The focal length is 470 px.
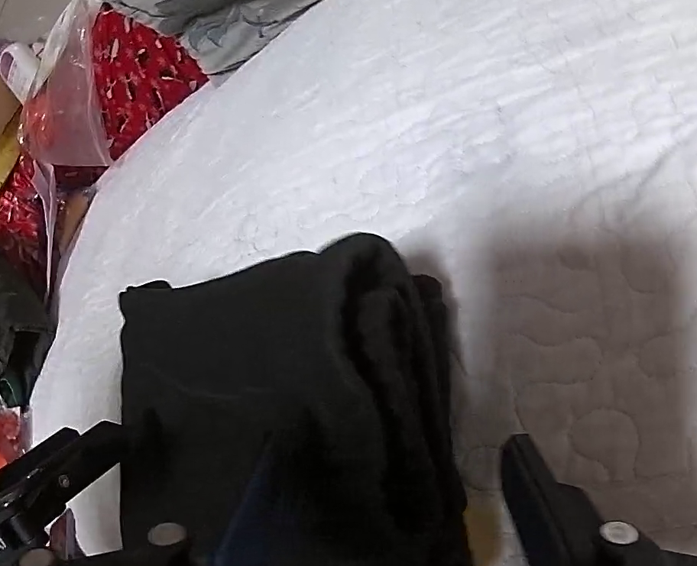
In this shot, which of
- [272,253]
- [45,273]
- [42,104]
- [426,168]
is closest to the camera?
[426,168]

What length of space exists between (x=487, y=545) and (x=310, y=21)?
0.460 metres

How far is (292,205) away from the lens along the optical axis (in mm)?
284

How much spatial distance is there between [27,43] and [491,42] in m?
1.167

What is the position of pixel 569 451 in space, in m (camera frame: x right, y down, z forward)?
(0.071, 0.054, 0.133)

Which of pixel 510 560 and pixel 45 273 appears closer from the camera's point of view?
pixel 510 560

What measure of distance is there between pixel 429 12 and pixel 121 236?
0.435 m

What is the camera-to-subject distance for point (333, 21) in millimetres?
379

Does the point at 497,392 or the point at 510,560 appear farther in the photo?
the point at 497,392

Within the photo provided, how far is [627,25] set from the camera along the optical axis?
17.3 centimetres

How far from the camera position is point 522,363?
0.155 m

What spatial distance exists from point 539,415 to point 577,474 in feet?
0.080

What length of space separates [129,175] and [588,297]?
2.230ft

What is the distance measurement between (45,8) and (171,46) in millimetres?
528

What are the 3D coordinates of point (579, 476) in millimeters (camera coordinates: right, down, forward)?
(73, 61, 128)

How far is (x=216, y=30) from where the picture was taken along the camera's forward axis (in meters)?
0.502

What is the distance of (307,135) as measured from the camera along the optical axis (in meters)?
0.309

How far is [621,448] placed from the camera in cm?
12.2

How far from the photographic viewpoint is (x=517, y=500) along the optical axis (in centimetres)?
9.2

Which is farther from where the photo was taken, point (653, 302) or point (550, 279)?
point (550, 279)

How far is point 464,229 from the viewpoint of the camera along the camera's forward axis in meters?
0.193

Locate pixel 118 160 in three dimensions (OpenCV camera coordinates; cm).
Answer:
(-43.2, -23.3, 79.2)

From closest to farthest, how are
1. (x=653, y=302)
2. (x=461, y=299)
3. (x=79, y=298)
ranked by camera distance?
1. (x=653, y=302)
2. (x=461, y=299)
3. (x=79, y=298)
